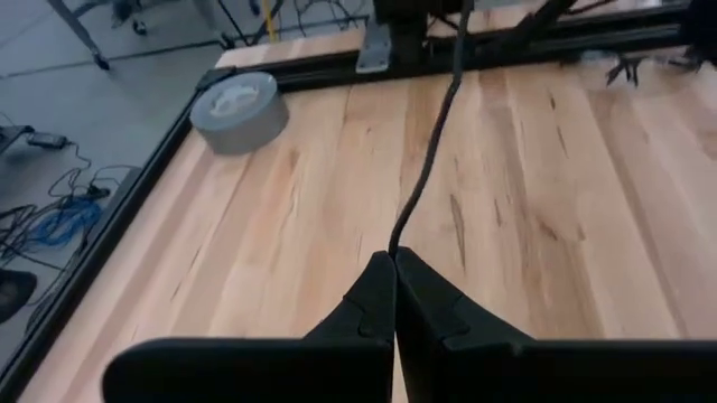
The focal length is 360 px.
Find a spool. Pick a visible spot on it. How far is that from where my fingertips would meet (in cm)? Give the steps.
Where the fingertips would meet: pixel (394, 268), depth ≈ 11.0 cm
Spool: pixel (240, 112), depth ≈ 50.6 cm
Forward = object depth − fingertip depth = 50.6 − 11.0 = 39.6 cm
Right of the fingertips ≈ -17.9 cm
Down from the fingertips ≈ -14.8 cm
Straight-line distance = √(forward² + right² + down²) = √(39.6² + (-17.9)² + (-14.8)²) = 45.9 cm
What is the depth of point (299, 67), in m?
0.615
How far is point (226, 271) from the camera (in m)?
0.398
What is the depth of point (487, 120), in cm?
45.7
